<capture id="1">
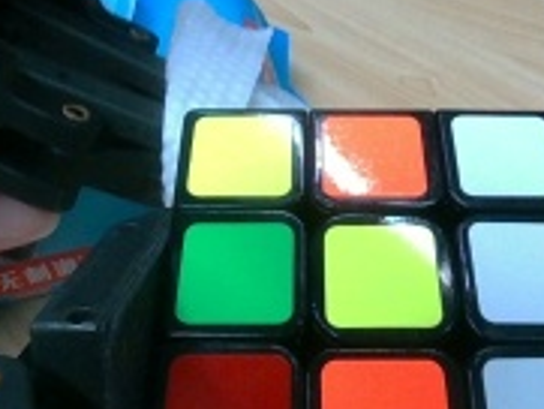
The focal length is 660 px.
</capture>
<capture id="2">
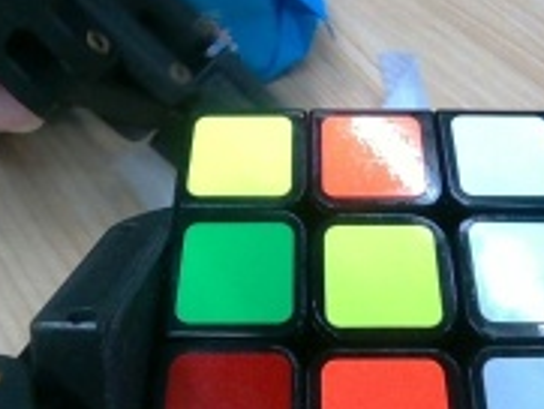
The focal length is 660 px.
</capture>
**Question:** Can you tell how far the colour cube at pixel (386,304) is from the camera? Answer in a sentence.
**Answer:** From where the picture was taken, the colour cube at pixel (386,304) is about 0.075 meters away.

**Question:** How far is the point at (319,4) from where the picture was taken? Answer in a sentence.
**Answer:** Looking through the camera, the point at (319,4) is about 0.244 meters away.

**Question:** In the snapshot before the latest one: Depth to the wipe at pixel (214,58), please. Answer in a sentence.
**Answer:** In camera coordinates, the wipe at pixel (214,58) has a depth of 0.148 meters.

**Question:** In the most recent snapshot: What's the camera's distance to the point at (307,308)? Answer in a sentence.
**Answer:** The camera depth at the point at (307,308) is 0.075 meters.

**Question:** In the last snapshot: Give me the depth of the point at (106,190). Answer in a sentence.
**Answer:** Looking through the camera, the point at (106,190) is about 0.214 meters away.

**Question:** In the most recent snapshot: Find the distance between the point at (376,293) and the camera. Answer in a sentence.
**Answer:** The picture puts the point at (376,293) at a depth of 0.075 meters.

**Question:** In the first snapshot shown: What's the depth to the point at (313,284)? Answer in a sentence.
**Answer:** The camera is separated from the point at (313,284) by 0.076 meters.

